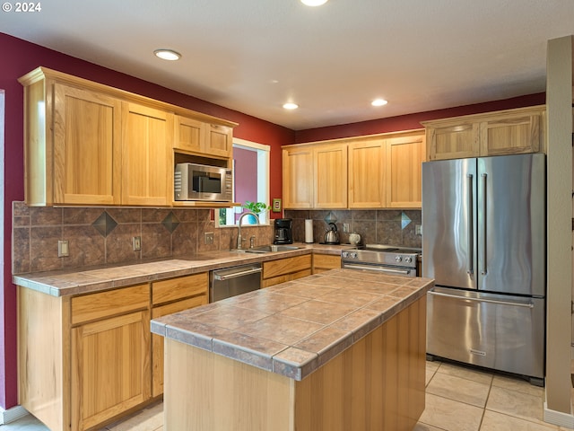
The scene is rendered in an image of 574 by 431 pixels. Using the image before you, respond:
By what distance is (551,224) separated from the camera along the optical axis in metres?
2.40

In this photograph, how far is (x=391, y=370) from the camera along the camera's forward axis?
1.75 meters

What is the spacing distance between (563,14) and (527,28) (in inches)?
7.6

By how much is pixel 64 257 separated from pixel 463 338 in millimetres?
3288

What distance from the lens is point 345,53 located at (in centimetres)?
268

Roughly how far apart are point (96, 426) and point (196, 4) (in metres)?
2.58

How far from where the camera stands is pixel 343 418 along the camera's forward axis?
135cm

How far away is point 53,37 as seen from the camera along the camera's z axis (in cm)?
241

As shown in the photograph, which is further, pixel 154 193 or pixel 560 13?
pixel 154 193

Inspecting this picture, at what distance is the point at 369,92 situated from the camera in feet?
11.6

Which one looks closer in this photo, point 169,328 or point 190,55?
point 169,328

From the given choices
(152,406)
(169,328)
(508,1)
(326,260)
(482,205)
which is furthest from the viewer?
(326,260)

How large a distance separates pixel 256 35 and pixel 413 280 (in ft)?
6.12

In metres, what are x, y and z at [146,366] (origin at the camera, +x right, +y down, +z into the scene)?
(-0.96, 1.03, 2.50)

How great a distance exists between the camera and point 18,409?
7.89ft

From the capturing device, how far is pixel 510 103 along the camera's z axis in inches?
144

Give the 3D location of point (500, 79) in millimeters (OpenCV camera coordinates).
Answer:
(1853, -1182, 3186)

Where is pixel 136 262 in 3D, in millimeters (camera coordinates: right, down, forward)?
(-1222, 383, 2980)

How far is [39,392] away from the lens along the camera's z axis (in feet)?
7.38

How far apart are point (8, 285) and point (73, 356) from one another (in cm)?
71

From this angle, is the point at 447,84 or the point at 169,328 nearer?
the point at 169,328

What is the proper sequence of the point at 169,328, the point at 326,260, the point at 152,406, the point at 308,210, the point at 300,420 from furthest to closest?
the point at 308,210 > the point at 326,260 > the point at 152,406 > the point at 169,328 > the point at 300,420

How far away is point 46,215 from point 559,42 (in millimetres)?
3627
